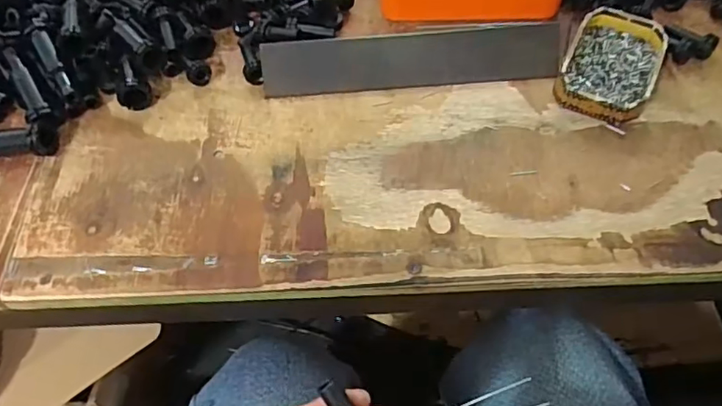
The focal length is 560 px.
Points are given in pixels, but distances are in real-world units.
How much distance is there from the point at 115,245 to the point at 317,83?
0.181 m

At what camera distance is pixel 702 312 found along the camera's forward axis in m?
1.021

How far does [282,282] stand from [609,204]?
21.3cm

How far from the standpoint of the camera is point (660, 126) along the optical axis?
38.8 centimetres

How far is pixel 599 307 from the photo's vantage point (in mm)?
1058

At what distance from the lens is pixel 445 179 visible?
380 mm

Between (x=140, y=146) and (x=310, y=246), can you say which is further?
(x=140, y=146)

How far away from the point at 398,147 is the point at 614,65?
169 mm

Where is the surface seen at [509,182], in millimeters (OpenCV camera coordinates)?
(99, -13, 374)

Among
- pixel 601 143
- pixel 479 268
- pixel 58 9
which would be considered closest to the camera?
pixel 479 268

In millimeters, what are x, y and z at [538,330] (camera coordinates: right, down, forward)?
(127, 91, 403)

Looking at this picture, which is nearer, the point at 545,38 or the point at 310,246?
the point at 310,246

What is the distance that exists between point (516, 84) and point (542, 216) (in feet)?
0.367

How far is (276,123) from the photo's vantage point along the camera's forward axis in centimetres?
41.0

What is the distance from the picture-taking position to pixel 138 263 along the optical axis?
360 mm

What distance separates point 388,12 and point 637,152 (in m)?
0.219

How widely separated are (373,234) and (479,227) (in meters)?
0.067

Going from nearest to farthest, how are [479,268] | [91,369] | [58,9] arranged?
[479,268] < [58,9] < [91,369]

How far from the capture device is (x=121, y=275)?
35.4 cm

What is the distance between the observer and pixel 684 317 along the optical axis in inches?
40.54

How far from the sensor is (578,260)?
1.116ft

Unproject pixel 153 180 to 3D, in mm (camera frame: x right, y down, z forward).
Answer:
(-144, -16, 389)
